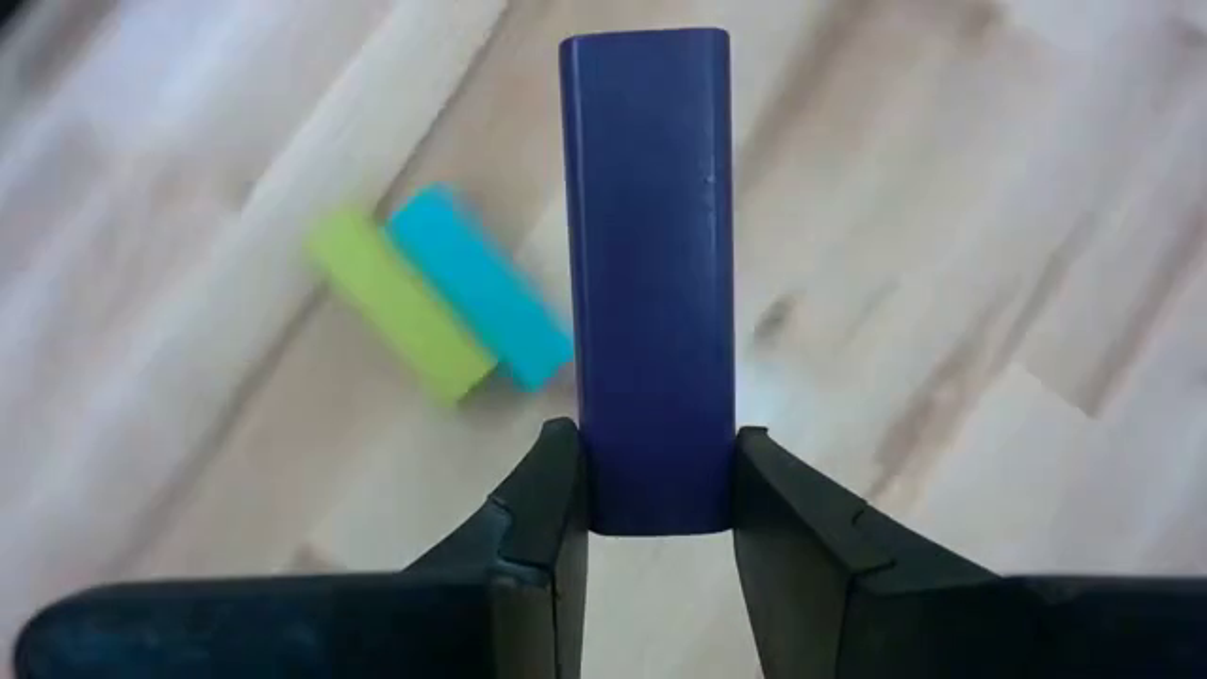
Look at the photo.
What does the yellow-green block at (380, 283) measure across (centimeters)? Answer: 2.2 centimeters wide.
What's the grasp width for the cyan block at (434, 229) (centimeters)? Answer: Something like 2.4 centimeters.
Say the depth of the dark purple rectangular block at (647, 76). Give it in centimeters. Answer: 8.3 centimeters from the camera.
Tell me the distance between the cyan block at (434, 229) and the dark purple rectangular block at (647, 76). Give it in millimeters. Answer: They're about 138 millimeters apart.
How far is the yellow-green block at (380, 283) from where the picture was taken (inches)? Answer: About 8.0 inches.
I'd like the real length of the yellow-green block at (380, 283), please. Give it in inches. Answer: Maybe 2.9 inches.
